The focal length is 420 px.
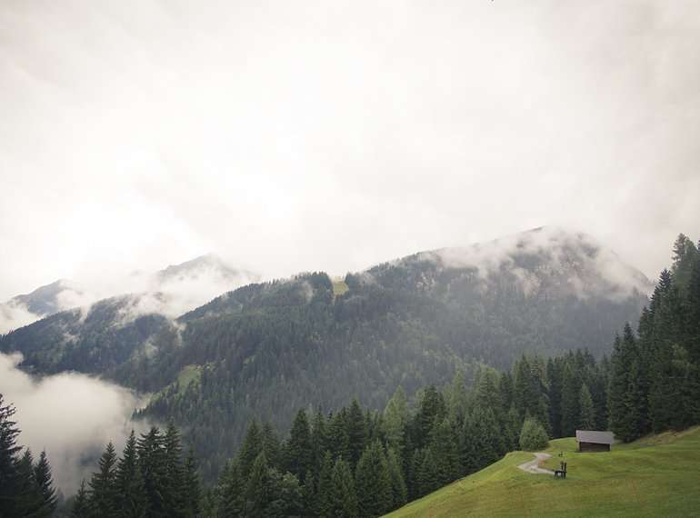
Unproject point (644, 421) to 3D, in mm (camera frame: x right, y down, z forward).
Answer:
(51876, 28624, 74812)

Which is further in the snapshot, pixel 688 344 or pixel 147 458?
pixel 688 344

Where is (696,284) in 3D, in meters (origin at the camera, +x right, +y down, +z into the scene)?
(57.29, 4.28, 70.06)

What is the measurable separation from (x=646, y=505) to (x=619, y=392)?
177ft

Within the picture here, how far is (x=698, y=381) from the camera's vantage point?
213ft

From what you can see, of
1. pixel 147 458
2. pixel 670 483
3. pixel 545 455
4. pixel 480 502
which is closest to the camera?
pixel 670 483

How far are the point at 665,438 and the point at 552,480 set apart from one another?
1253 inches

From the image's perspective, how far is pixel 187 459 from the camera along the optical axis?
69.6 m

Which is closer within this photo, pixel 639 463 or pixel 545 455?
pixel 639 463

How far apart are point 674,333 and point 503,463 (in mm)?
38753

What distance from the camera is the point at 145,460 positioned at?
56406mm

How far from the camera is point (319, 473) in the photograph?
7988 centimetres

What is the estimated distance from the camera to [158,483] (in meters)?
55.8

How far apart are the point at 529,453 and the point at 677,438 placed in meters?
21.8

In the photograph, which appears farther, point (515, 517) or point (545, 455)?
point (545, 455)

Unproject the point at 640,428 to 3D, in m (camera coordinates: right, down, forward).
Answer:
(51.58, 30.11, 75.31)

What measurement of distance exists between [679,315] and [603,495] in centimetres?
5075

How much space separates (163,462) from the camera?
57094 mm

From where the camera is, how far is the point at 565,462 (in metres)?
54.3

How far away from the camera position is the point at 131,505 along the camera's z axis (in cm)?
5291

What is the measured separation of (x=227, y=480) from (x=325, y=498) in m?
18.9

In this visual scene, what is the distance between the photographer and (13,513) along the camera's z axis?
4162 cm

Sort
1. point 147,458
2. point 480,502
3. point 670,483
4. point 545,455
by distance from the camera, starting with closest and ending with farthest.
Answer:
point 670,483 → point 480,502 → point 147,458 → point 545,455
